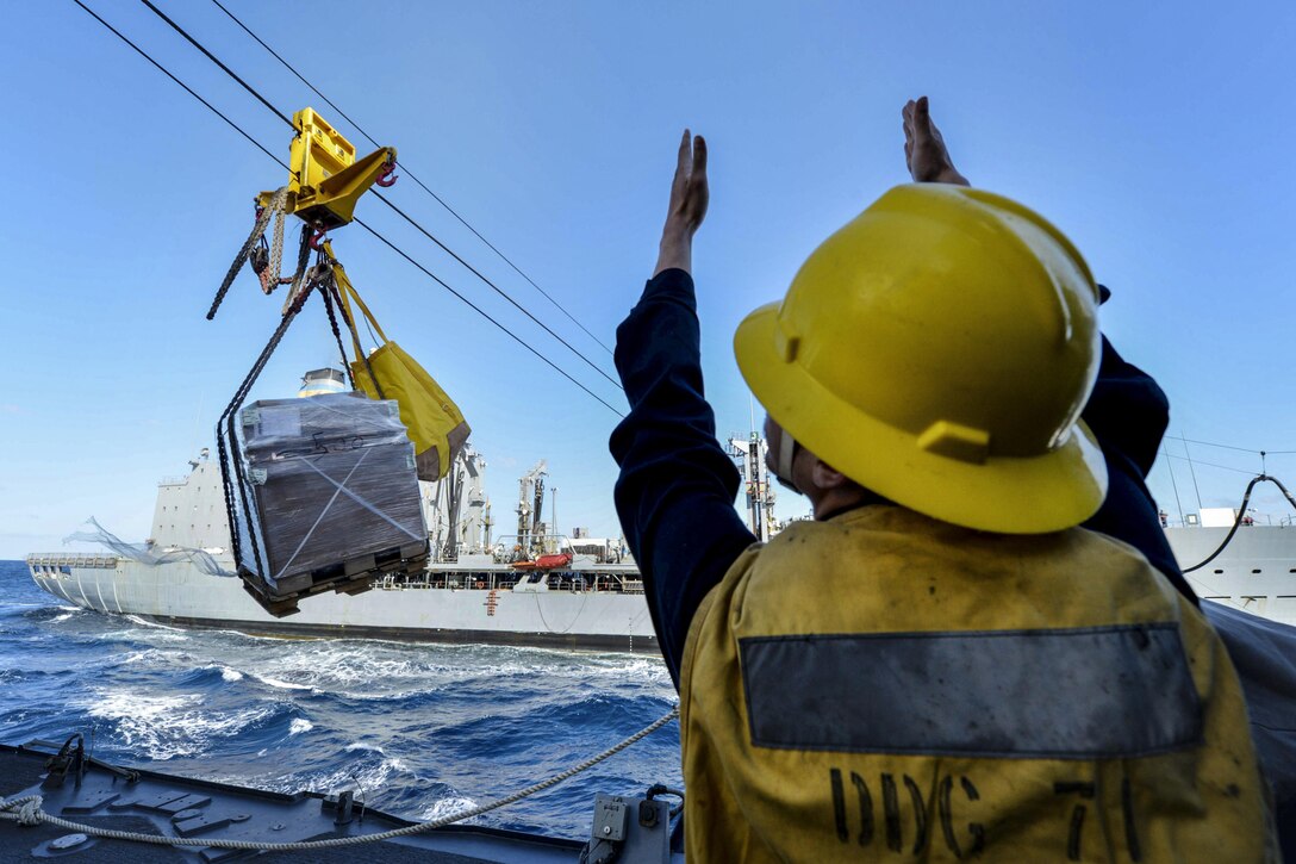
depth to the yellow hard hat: 52 cm
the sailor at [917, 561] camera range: 51 cm
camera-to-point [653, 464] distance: 66 cm
